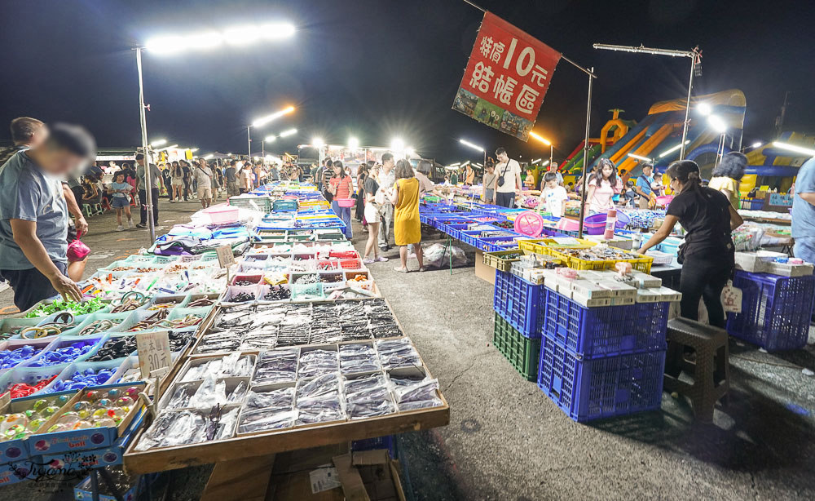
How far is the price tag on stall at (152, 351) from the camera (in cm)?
191.7
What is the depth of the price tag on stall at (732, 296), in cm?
368.2
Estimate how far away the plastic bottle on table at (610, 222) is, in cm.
430.5
